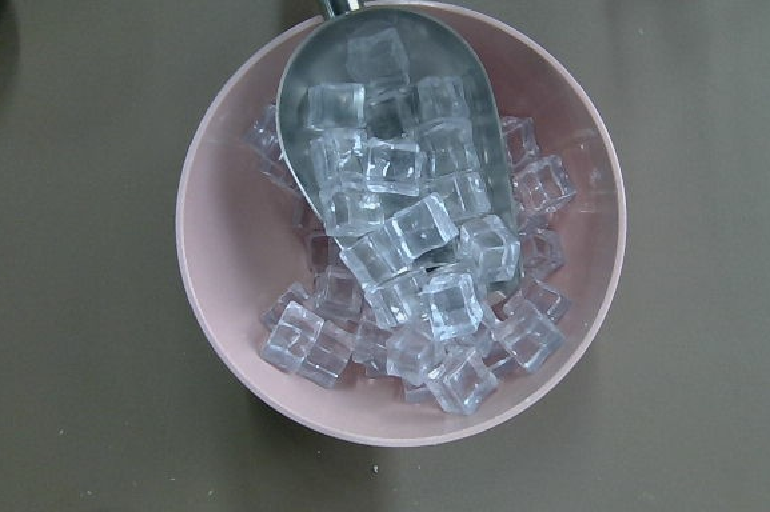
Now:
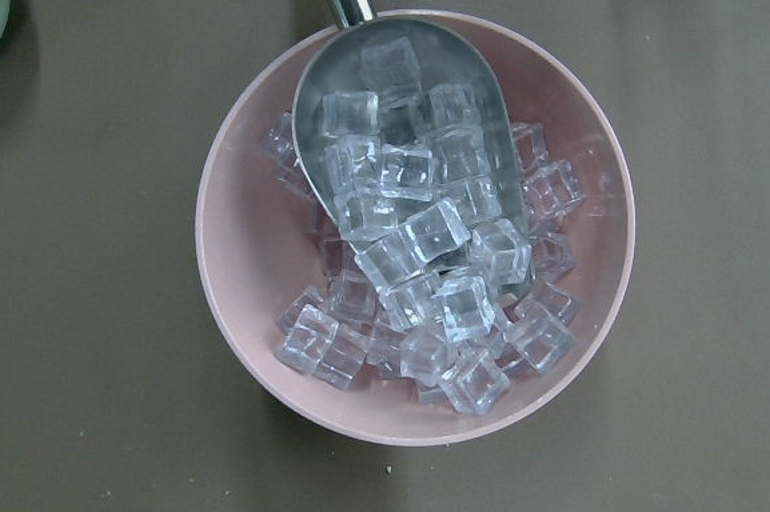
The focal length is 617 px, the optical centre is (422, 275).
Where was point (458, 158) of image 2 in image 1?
[446, 152]
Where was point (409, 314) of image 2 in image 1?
[395, 311]
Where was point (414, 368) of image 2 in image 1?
[400, 367]
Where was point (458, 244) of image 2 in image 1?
[445, 240]
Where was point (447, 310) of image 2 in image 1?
[434, 307]
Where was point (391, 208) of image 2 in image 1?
[378, 203]
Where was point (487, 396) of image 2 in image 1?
[475, 396]
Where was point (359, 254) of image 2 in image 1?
[345, 250]
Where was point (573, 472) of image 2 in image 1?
[561, 472]
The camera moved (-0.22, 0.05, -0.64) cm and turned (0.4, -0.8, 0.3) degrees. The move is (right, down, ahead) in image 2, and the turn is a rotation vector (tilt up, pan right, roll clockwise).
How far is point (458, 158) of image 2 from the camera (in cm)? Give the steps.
Same point in image 1: (446, 152)
Lens distortion: small
Without the rotation = (446, 152) rotated by (-0.4, 0.8, -0.3) degrees = (454, 156)
Parallax in x = 454 - 458 = -4 px, too small to triangulate
Depth by eye ~ 29.0 cm
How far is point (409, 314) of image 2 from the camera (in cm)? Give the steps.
Same point in image 1: (395, 311)
Lens distortion: small
Without the rotation = (395, 311) rotated by (-0.4, 0.8, -0.3) degrees = (404, 315)
Parallax in x = 404 - 409 = -5 px, too small to triangulate
Depth by eye ~ 29.0 cm
